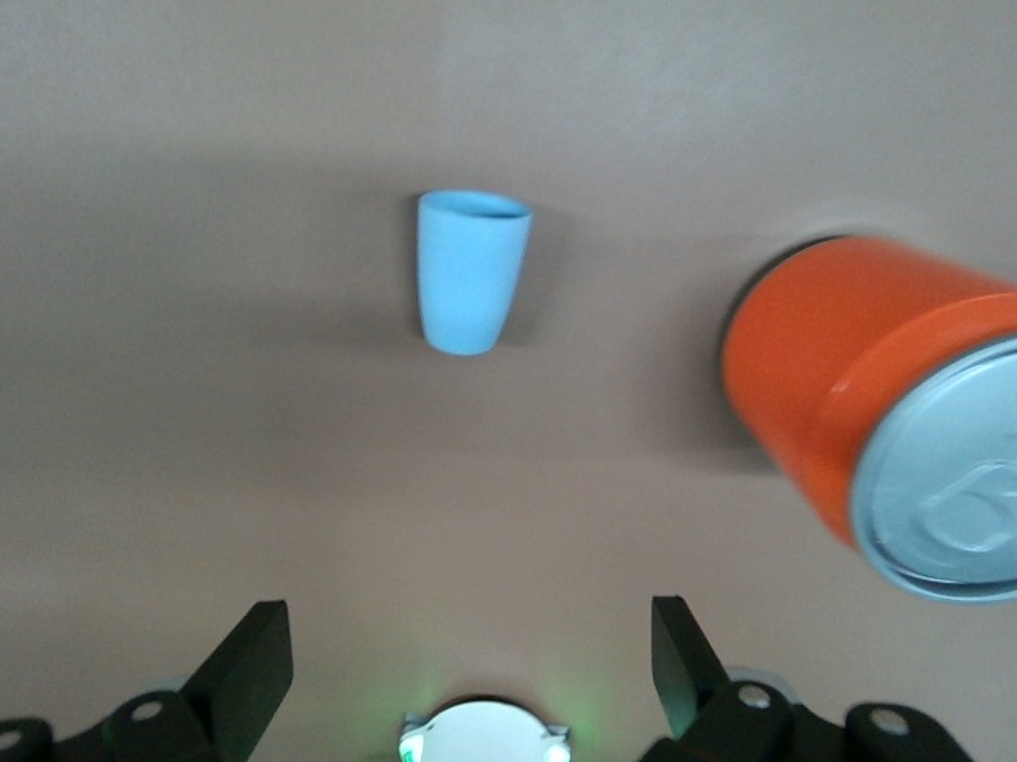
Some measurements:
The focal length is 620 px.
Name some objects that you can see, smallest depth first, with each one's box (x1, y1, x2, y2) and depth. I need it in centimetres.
orange canister: [721, 237, 1017, 602]; 31.9 cm
light blue cup: [418, 190, 532, 356]; 40.6 cm

